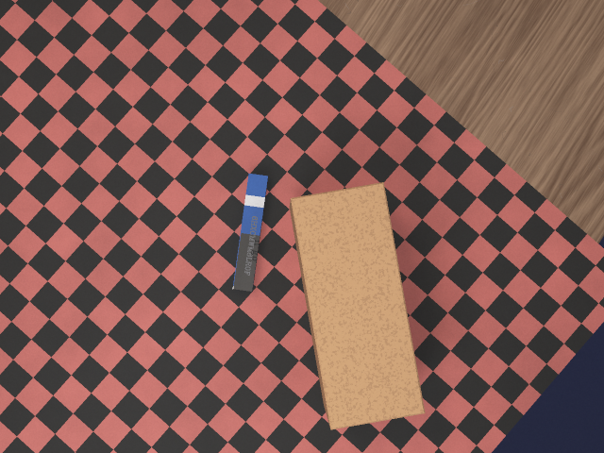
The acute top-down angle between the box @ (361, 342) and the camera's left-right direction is 80 degrees.
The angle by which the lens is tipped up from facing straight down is 3 degrees.
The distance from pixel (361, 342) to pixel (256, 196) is 11.5 cm.
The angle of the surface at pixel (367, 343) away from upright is 90 degrees.
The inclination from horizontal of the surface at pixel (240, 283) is 0 degrees.
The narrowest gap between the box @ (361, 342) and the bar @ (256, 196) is 1.5 cm.
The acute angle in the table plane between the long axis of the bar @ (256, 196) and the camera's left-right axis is 82 degrees.
